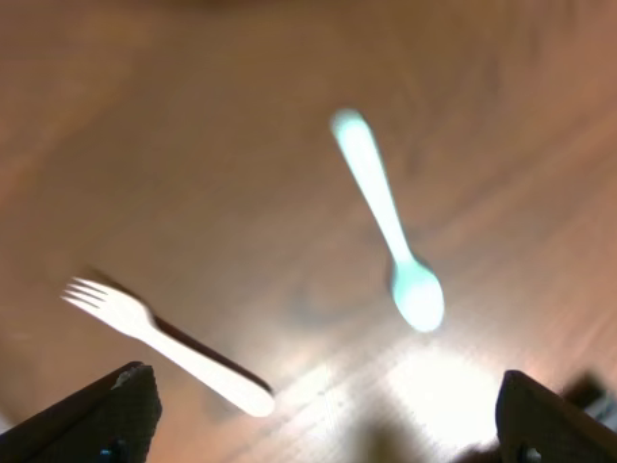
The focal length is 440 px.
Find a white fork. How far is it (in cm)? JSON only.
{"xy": [98, 298], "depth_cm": 30.9}
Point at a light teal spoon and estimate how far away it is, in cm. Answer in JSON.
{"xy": [416, 289], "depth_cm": 31.1}
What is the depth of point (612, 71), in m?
0.289
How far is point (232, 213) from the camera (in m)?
0.301
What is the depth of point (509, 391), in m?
0.088
